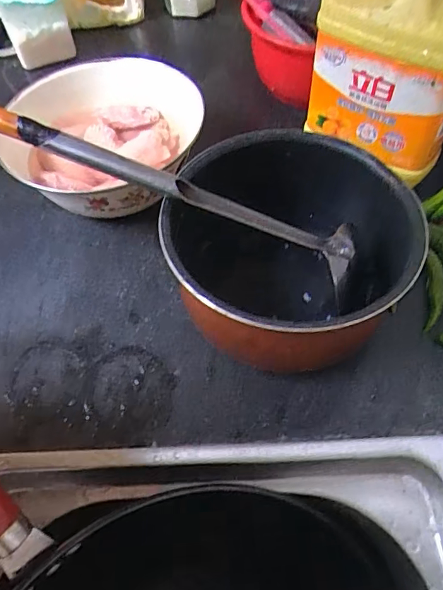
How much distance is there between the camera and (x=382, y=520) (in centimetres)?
36.1

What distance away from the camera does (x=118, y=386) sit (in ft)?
1.359

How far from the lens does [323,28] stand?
1.401 feet

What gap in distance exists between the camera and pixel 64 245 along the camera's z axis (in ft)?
1.660

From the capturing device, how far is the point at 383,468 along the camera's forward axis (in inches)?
14.54

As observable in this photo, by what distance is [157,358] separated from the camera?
1.402 ft

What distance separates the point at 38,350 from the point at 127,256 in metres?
0.131

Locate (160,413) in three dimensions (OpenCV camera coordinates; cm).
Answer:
(-5.3, 10.2, 40.1)

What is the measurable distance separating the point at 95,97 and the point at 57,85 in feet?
0.144

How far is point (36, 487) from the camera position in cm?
37.8

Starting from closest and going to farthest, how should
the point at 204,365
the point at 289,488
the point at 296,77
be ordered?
the point at 289,488 → the point at 204,365 → the point at 296,77

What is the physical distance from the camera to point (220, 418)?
393 mm

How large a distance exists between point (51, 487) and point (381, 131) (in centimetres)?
44.5

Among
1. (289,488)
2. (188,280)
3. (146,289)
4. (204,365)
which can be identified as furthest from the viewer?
(146,289)

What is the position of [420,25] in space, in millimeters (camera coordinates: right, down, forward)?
(162, -219, 376)

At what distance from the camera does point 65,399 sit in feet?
1.343

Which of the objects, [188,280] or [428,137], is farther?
[428,137]

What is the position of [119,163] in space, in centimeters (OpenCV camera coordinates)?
(-8.2, -10.6, 37.4)

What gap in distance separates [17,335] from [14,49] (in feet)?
1.558

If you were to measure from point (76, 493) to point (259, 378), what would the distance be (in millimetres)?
179

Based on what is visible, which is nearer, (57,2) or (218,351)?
(218,351)

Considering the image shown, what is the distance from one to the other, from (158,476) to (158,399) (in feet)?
0.212

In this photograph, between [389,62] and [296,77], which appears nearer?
[389,62]
